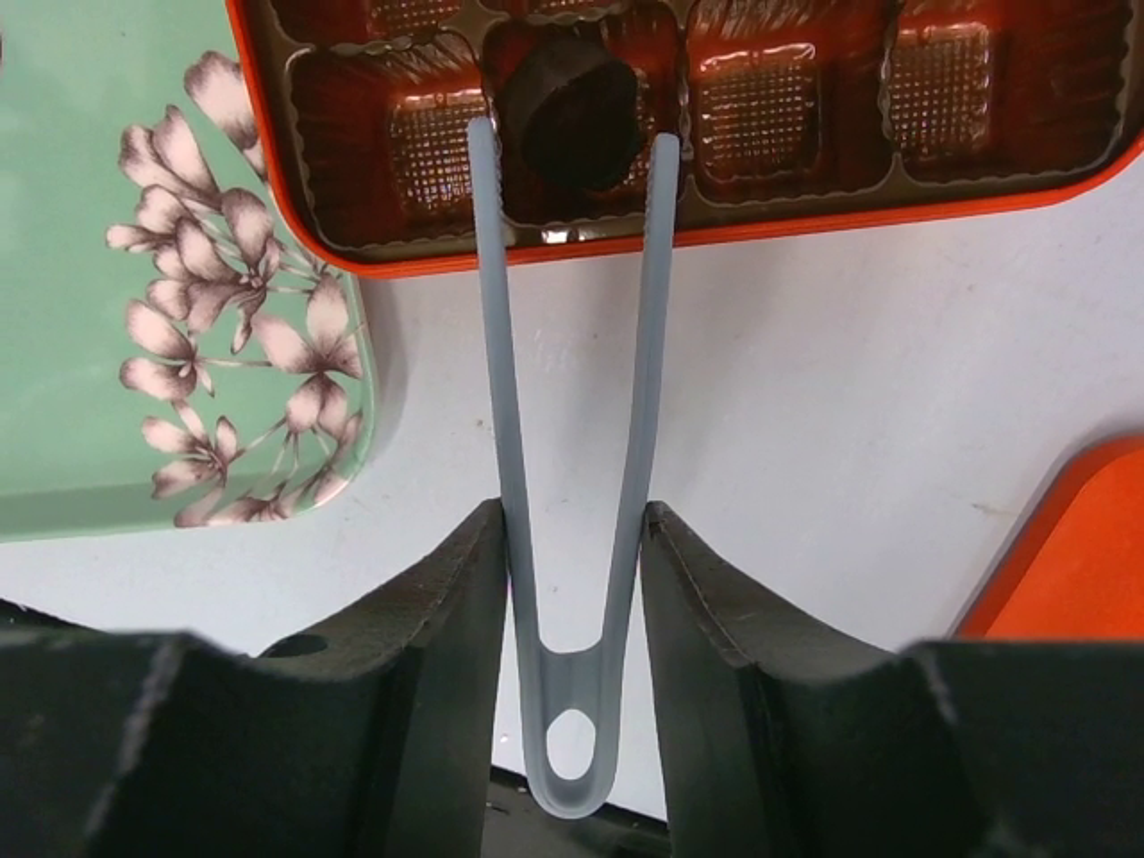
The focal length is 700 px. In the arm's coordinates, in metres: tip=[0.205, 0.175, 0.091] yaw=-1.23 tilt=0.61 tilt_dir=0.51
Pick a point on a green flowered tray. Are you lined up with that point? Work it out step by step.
Green flowered tray: at (188, 385)
Spot straight below the gripper: (605, 419)
Gap right in the picture ≈ -0.135 m
Gap up in the picture ≈ 0.010 m
Picture right, in the arm's axes = (cos(yaw), sin(yaw)) = (cos(-1.23), sin(-1.23)) = (0.334, -0.942)
Picture up, in the arm's axes = (-sin(yaw), cos(yaw)) = (0.942, 0.334)
Move = gap right × picture right + gap up × picture up = -0.135 × (0.334, -0.942) + 0.010 × (0.942, 0.334) = (-0.036, 0.131) m
Target = tip + move = (0.205, 0.175) + (-0.036, 0.131) = (0.169, 0.306) m
Distance to move = √((-0.036)² + 0.131²) = 0.136 m
Lined up (within 0.02 m)? 0.136 ≥ 0.02, so no
